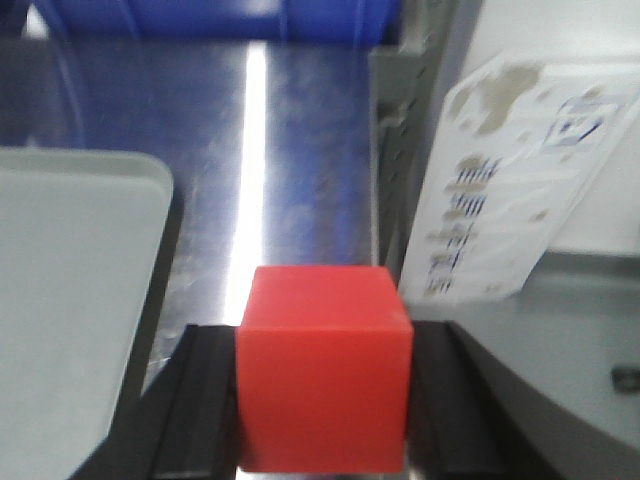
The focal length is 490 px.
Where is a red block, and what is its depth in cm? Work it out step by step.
Location: (325, 332)
Opposite edges: (237, 369), (409, 369)
Size in pixels = 409 - 237 = 172 px
True size ~ 3.2 cm
Depth = focal length * true size / size in pixels = 490 * 3.2 / 172 = 9.1 cm
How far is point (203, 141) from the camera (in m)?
0.374
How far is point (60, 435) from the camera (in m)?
0.257
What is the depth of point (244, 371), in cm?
9.1
